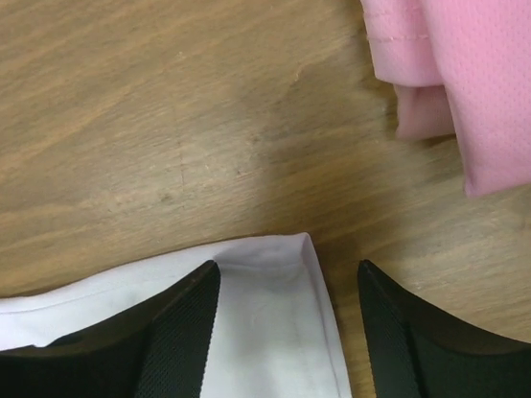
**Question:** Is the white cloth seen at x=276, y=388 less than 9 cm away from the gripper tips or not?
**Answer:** Yep

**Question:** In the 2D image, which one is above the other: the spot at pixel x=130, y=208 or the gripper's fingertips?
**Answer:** The spot at pixel x=130, y=208

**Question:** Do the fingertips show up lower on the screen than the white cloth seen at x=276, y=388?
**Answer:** Nope

